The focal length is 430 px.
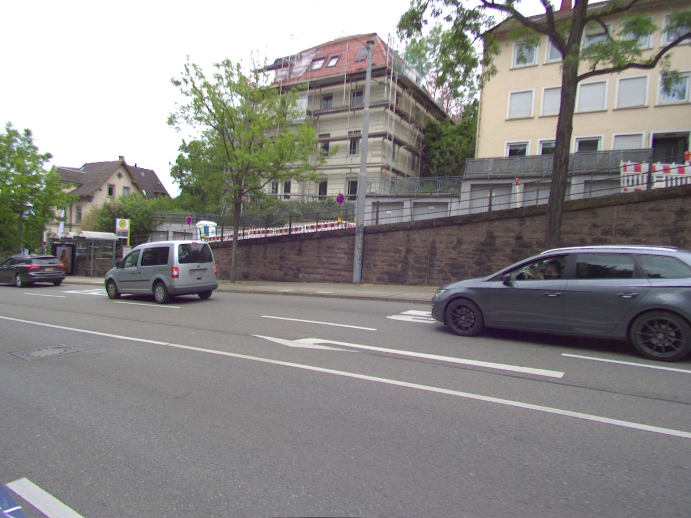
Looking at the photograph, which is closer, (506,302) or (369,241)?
(506,302)

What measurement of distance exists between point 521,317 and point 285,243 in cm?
1412

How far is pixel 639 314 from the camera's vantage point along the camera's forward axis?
18.9 feet

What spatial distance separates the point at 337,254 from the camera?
1820 cm

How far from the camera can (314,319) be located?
939cm

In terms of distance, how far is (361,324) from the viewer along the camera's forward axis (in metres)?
8.68

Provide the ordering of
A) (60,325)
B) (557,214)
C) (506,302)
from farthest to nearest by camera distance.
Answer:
(557,214) > (60,325) > (506,302)

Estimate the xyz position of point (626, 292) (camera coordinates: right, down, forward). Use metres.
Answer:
(3.65, 0.43, 5.86)

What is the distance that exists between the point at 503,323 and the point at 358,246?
10.8 metres

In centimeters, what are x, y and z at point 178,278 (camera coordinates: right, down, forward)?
(-467, 54, 1177)

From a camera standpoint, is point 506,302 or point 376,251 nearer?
point 506,302

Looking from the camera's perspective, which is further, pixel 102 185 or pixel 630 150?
pixel 102 185

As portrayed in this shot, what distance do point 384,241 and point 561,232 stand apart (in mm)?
6956

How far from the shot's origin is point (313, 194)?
32.8m

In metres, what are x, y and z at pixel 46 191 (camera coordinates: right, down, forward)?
(-21.79, -4.80, 30.15)

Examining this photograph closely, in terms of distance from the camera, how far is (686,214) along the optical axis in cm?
1203

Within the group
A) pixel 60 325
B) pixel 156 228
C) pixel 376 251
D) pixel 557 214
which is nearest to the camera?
pixel 60 325

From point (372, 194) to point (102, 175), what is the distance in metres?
40.6

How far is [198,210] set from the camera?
43.3 m

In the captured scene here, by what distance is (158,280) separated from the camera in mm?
12152

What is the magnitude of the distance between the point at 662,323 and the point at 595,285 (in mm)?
847

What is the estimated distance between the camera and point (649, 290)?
5.71 meters

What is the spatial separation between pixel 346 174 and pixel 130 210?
19.8 meters
